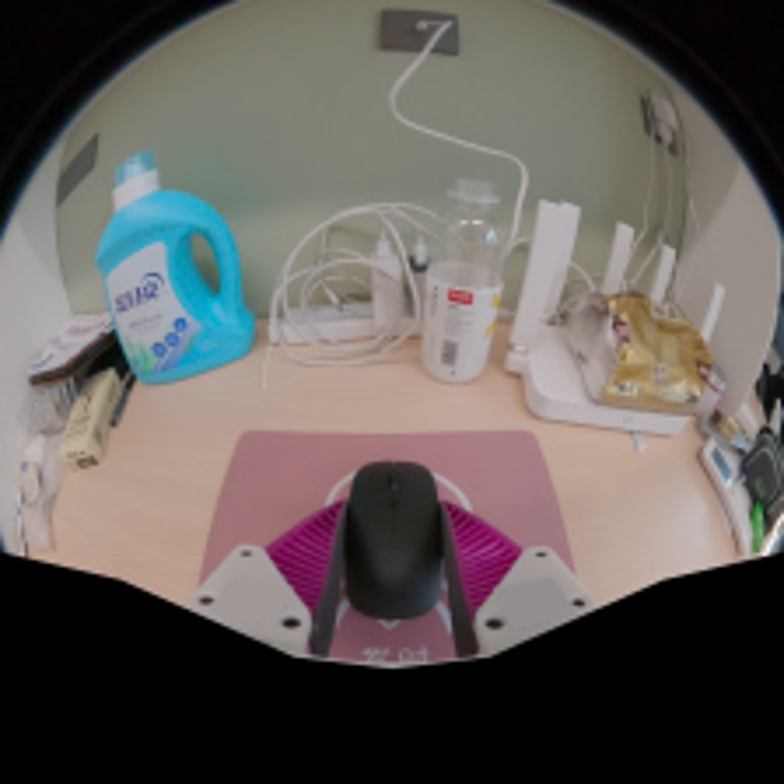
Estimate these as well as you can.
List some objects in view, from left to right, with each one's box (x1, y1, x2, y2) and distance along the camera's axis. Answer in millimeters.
pink mouse pad: [200, 430, 574, 665], 215 mm
white power strip: [270, 301, 378, 346], 330 mm
white coiled cable: [270, 21, 528, 364], 338 mm
small white bottle: [371, 234, 402, 332], 277 mm
small white bottle: [410, 238, 430, 332], 308 mm
clear plastic bottle: [420, 178, 504, 382], 219 mm
white wifi router: [508, 200, 724, 434], 284 mm

